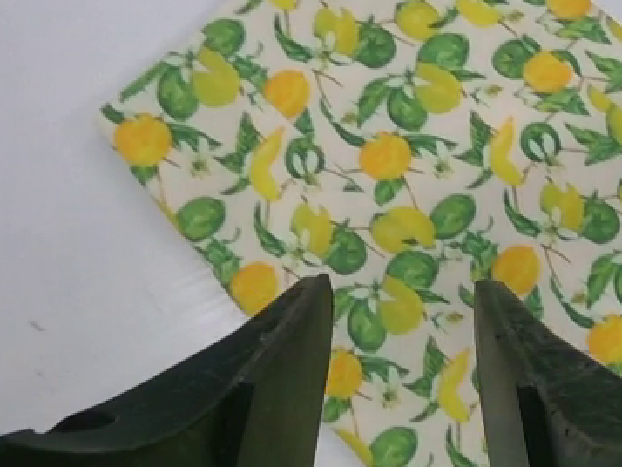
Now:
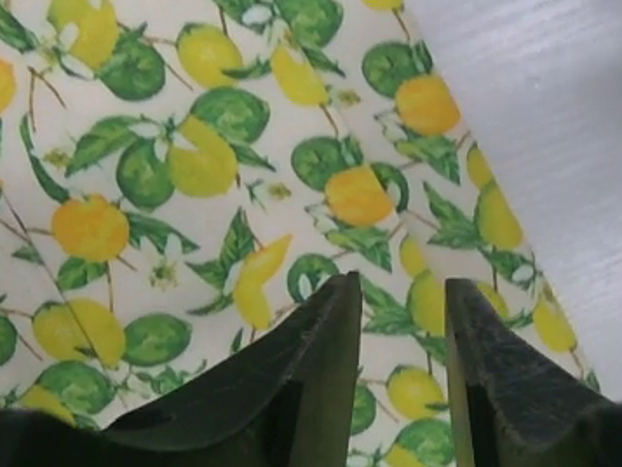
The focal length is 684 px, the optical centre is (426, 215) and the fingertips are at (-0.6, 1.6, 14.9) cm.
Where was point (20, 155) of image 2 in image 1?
[326, 126]
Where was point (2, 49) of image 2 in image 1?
[293, 64]
